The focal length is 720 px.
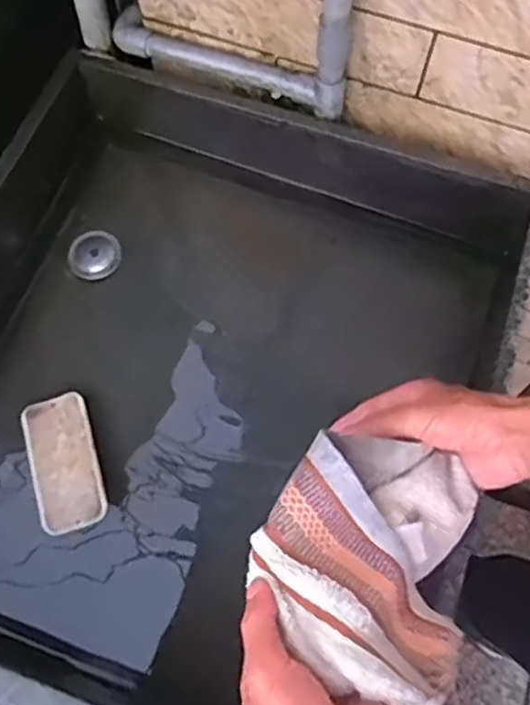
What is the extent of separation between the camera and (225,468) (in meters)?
0.840

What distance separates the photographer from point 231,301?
0.889 metres

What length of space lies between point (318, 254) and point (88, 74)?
0.338 meters

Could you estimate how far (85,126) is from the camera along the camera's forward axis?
2.813 feet

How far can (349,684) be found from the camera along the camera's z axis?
15.85 inches

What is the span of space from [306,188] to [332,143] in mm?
96

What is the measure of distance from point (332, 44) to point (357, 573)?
0.451 meters

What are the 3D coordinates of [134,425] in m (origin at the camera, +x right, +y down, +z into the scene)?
(-0.145, 0.080, 0.814)

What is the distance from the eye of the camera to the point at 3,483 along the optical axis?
0.735m

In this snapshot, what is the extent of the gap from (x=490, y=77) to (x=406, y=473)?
382 millimetres

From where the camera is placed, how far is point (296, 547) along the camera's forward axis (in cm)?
44.1

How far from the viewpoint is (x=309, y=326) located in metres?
0.892

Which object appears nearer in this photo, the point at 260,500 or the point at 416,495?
the point at 416,495

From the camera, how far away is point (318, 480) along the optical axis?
450mm

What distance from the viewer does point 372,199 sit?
0.801 meters

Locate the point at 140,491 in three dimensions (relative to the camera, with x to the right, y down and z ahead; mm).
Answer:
(-135, 149, 798)

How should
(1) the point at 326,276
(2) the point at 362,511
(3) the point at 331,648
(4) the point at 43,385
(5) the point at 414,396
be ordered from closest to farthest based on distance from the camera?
(3) the point at 331,648 < (2) the point at 362,511 < (5) the point at 414,396 < (4) the point at 43,385 < (1) the point at 326,276

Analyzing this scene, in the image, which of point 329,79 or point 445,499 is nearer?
point 445,499

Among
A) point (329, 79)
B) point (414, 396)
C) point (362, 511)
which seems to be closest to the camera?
point (362, 511)

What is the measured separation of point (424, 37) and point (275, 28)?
0.148 metres

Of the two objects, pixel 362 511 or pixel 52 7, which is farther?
pixel 52 7

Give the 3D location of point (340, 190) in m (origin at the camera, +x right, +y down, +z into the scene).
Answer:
(0.085, -0.184, 0.805)

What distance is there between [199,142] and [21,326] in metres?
0.295
